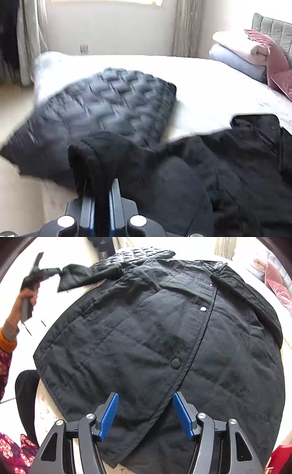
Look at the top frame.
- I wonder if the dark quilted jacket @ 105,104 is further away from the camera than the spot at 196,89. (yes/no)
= No.
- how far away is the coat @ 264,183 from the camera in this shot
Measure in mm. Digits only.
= 367
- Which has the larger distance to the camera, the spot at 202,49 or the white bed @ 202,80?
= spot at 202,49
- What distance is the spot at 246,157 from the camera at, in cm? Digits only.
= 43.5
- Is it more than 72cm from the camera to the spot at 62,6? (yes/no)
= Yes.
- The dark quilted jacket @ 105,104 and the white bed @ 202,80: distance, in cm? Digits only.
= 78.7
